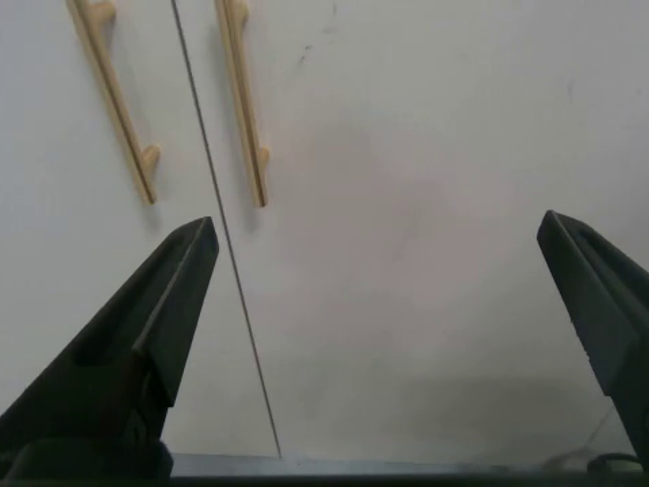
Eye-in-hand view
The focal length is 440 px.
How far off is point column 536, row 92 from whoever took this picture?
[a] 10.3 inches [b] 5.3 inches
[a]
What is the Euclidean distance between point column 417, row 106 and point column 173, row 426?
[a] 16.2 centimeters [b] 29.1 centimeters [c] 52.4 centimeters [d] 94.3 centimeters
[c]
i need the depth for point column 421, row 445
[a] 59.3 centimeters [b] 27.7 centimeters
[a]
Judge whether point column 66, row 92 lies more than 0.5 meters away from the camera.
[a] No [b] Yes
[a]
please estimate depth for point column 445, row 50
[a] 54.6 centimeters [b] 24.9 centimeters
[b]
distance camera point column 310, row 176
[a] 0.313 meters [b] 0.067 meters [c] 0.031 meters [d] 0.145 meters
[a]
